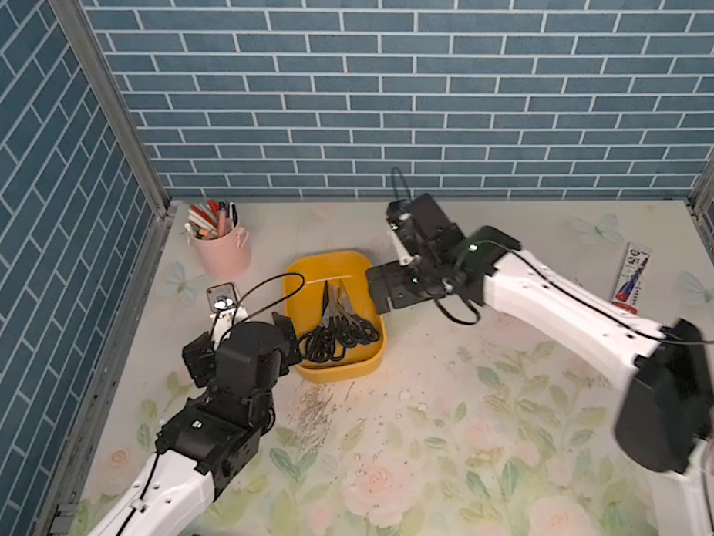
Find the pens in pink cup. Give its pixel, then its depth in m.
(212, 219), 1.062 m
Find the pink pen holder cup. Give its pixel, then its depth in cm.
(227, 256), 107.1 cm
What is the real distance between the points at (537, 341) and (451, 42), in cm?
54.8
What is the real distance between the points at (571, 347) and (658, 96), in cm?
70.8
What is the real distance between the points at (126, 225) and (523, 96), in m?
0.822
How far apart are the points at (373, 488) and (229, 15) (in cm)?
79.3
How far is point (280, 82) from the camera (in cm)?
104.6
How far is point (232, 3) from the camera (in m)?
0.933
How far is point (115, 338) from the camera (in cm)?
106.9
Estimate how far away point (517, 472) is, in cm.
87.3
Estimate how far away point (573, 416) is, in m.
0.930
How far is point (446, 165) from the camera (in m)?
1.197
